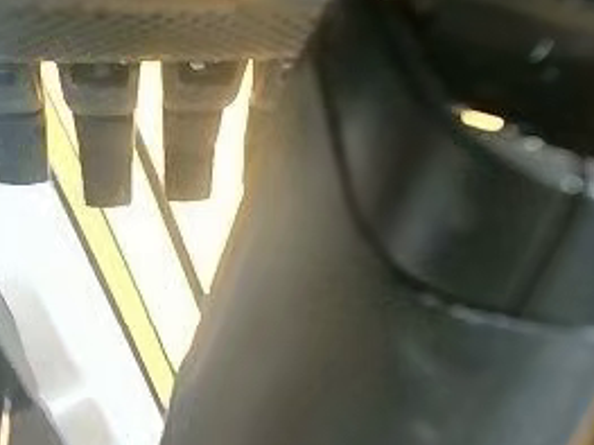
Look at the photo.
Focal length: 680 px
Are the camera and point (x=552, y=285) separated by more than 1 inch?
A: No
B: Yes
B: Yes

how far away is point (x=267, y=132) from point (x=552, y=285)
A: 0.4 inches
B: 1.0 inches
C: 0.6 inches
B: 1.0 inches

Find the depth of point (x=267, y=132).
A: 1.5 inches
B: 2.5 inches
B: 2.5 inches

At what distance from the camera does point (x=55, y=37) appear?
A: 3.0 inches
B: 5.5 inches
A: 3.0 inches

